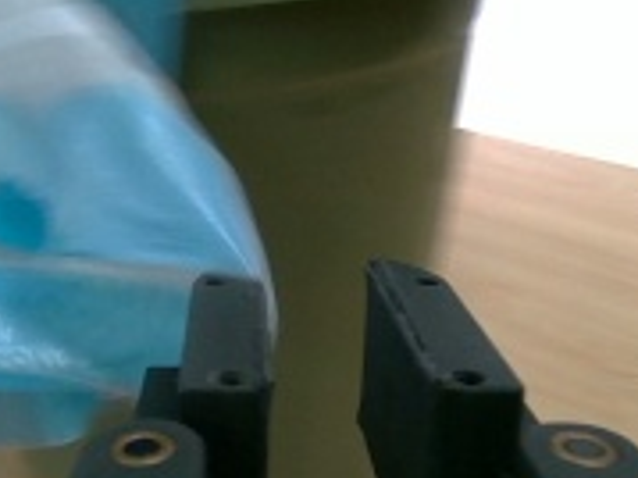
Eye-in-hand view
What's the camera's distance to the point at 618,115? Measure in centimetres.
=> about 183.8 centimeters
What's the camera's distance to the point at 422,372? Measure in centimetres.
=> about 7.9 centimeters
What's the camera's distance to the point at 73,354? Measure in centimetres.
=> about 11.6 centimeters
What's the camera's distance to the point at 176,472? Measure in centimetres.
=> about 6.4 centimeters
